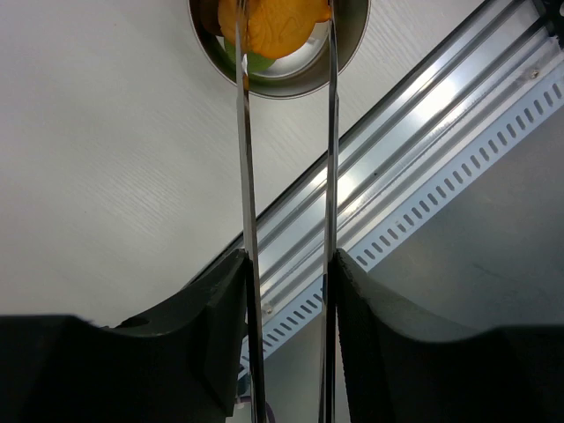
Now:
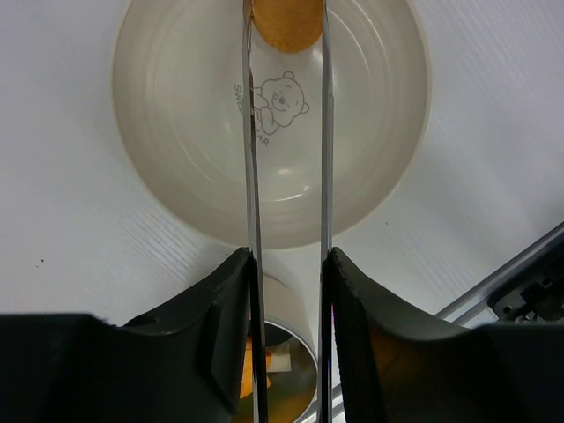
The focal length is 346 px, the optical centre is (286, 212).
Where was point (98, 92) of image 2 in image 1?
out of view
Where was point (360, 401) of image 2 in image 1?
on the gripper
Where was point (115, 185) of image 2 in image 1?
out of view
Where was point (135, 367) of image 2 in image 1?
on the gripper
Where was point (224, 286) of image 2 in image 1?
on the gripper
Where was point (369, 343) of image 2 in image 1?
on the gripper
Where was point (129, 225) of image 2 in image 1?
out of view
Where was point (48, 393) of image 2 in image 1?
on the gripper
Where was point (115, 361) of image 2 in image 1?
on the gripper
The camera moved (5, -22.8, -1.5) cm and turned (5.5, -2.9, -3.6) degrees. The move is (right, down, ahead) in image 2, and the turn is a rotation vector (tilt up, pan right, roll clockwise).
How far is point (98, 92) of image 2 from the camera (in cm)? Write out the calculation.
Same point in image 1: out of view, so can't triangulate
Depth ≈ 22.7 cm
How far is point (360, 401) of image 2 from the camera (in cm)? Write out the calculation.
Same point in image 1: it moves with the camera, so can't triangulate
Depth ≈ 7.7 cm
